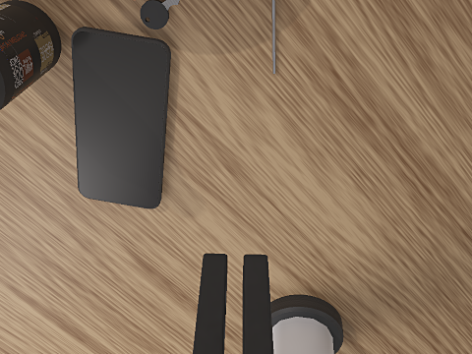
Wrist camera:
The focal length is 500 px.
(1) If we only count the gripper's forward direction, how far is the driver bit at pixel (273, 35) from the fingertips, in centimetres? No need to be exact.
Solution: 25 cm ahead.
(2) If we only count the gripper's forward direction, how far is the key at pixel (156, 13) from the fingertips, in centimetres? No need to be exact.
Solution: 26 cm ahead.
(3) If we only count the gripper's forward direction, how far is the phone at pixel (120, 115) from the fingertips, in centimetres? No need to be exact.
Solution: 26 cm ahead.
